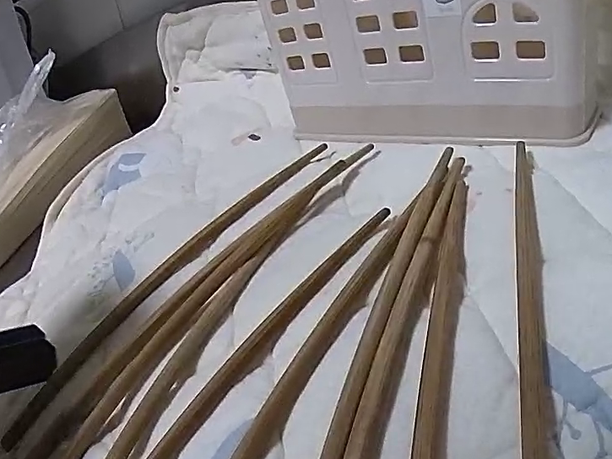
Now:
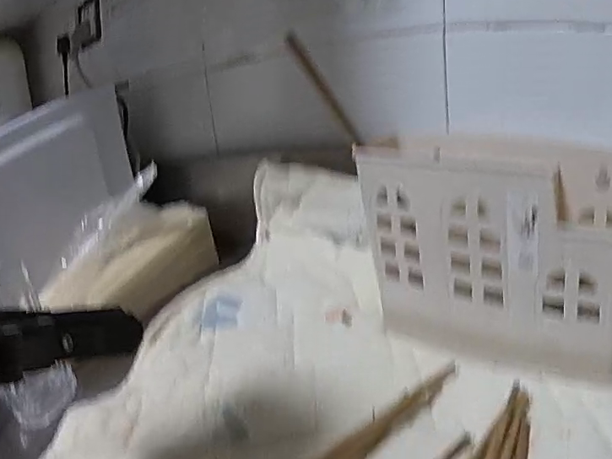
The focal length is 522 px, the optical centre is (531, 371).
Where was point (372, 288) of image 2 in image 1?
[283, 104]
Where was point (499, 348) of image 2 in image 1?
[426, 118]
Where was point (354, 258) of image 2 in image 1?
[266, 83]
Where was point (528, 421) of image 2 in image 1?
[464, 183]
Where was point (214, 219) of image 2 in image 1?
[125, 95]
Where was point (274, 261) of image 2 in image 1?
[183, 110]
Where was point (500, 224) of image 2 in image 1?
out of view
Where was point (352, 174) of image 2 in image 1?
out of view
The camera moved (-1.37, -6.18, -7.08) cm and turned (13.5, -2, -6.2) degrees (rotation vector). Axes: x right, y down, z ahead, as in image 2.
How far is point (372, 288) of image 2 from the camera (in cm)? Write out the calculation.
Same point in image 1: (283, 104)
Lens distortion: too large to triangulate
Depth ≈ 43.4 cm
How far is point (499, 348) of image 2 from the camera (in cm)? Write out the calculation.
Same point in image 1: (426, 118)
Lens distortion: too large to triangulate
Depth ≈ 35.0 cm
